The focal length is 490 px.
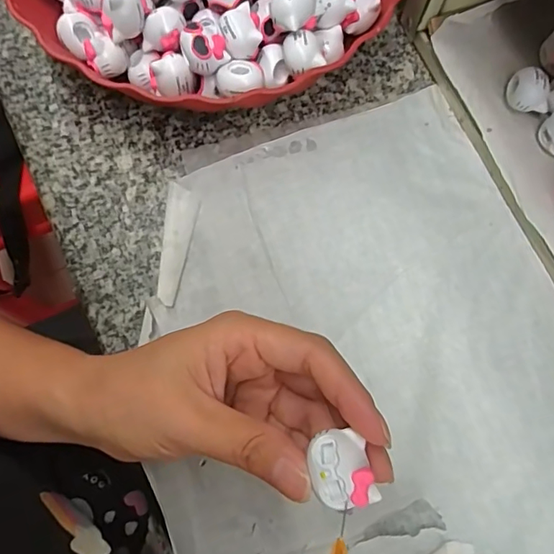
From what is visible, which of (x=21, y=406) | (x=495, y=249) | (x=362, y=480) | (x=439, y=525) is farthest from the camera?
(x=495, y=249)

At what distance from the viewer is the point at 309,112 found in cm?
29.8

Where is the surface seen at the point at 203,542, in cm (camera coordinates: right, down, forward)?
(-3.7, 13.2, 24.4)

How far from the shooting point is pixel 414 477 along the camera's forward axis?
24.6 centimetres

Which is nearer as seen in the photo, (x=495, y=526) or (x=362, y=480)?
(x=362, y=480)

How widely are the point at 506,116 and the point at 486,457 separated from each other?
192mm

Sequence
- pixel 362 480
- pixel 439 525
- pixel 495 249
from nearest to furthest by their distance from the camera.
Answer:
pixel 362 480 → pixel 439 525 → pixel 495 249

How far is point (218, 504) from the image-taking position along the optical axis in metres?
0.25

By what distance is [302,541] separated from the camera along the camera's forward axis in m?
0.24

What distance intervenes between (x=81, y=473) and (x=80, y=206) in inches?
6.27

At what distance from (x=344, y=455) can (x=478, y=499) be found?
0.418 ft

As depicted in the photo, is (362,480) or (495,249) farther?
(495,249)

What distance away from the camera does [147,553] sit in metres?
0.29

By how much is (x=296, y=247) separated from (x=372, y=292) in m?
0.05

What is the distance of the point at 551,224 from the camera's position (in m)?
0.26

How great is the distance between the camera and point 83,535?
228 mm

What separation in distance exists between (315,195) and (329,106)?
63 millimetres

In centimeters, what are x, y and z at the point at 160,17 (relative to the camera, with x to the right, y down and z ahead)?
(-6.3, -13.9, 26.1)

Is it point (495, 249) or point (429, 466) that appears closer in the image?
point (429, 466)

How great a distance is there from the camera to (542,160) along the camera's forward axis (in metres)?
0.27

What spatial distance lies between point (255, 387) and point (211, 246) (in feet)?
0.32

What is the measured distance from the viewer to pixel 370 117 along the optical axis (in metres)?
0.29

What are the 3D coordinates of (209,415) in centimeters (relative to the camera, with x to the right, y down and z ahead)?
(-2.4, 5.0, 17.6)
